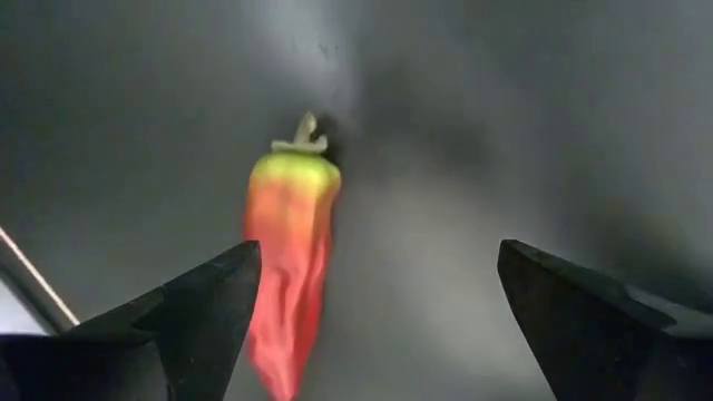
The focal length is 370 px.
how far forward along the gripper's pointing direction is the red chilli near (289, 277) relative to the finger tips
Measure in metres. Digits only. 0.043
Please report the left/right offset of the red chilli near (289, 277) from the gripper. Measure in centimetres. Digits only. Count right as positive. -4.0
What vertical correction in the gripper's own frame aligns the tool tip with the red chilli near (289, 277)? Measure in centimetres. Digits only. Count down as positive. 3.4
